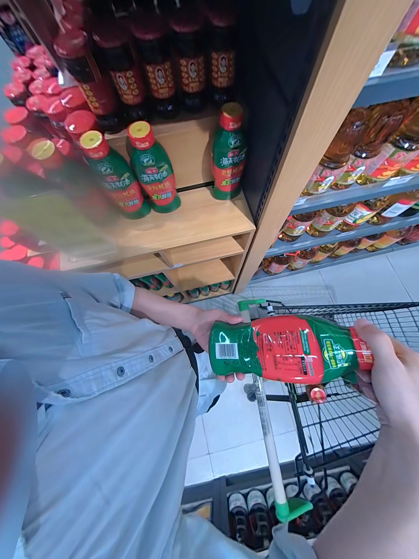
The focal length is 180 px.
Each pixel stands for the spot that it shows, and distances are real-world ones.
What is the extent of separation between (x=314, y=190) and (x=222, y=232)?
0.364 m

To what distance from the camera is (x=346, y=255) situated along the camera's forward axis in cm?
141.9

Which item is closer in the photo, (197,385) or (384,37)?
(384,37)

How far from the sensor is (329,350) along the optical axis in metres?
0.236

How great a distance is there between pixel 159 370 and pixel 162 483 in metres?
0.137

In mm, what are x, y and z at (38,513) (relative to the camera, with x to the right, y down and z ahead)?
(-120, 164, 129)

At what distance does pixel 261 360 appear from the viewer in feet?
0.925

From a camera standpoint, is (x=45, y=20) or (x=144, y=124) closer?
(x=144, y=124)

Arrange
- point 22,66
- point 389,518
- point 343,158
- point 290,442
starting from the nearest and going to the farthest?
point 389,518 < point 343,158 < point 22,66 < point 290,442

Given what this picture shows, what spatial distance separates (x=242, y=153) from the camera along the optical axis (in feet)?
1.565

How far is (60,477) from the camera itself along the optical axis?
5.78 inches

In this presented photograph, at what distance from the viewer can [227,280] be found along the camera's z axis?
1087 millimetres

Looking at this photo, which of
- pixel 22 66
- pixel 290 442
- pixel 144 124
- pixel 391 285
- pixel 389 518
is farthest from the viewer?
pixel 391 285

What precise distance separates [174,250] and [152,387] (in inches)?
20.33

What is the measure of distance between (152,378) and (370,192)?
92.7 cm

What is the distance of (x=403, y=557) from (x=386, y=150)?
85.9cm

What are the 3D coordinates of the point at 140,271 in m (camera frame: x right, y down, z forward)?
(-0.267, -0.030, 0.717)

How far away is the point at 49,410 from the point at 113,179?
1.574ft

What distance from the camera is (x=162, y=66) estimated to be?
0.354 m

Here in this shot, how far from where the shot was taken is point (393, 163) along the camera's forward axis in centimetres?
59.1

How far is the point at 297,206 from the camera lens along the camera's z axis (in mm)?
671

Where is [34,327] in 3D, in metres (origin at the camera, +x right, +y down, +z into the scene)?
(-0.192, 0.053, 0.203)

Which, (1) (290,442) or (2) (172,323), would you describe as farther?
(1) (290,442)
